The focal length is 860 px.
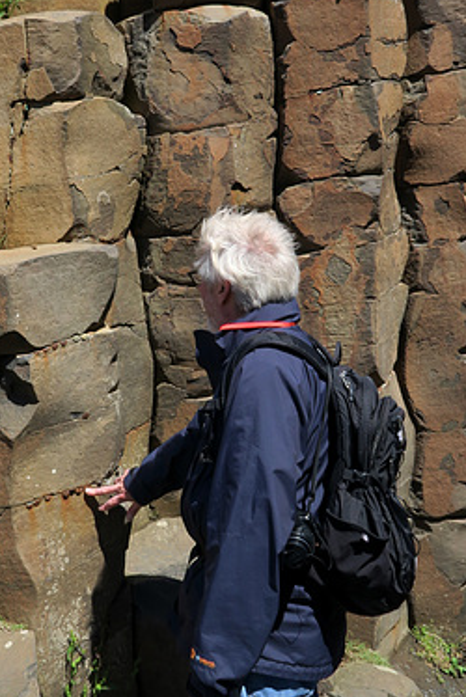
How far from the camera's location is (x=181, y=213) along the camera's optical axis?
4936 millimetres

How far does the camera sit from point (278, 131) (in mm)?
5160

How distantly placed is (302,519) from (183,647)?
0.71 metres

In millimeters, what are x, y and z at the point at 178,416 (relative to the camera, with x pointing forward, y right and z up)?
(5322, -341, -413)

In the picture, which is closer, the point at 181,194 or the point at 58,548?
the point at 58,548

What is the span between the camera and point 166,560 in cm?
484

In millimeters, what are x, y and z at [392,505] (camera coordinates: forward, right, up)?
(2928, 518, -510)

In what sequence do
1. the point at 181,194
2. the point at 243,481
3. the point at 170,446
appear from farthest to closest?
the point at 181,194 > the point at 170,446 > the point at 243,481

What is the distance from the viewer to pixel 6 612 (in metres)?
3.82

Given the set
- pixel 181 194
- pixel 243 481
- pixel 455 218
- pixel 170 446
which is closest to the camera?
pixel 243 481

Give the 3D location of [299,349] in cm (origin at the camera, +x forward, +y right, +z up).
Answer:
(285, 22, 0)

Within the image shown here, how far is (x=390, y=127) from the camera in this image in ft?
17.7

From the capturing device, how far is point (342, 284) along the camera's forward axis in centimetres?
522

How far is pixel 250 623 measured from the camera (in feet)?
8.97

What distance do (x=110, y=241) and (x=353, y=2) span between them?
199 centimetres

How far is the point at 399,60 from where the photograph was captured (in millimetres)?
5437

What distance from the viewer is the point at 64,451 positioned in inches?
150

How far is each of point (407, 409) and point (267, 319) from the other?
3.51 meters

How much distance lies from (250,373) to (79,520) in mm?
1550

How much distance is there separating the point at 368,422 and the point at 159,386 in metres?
2.58

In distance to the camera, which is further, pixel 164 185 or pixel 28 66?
pixel 164 185

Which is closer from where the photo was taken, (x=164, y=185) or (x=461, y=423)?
(x=164, y=185)

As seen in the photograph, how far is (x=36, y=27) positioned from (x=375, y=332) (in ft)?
8.74
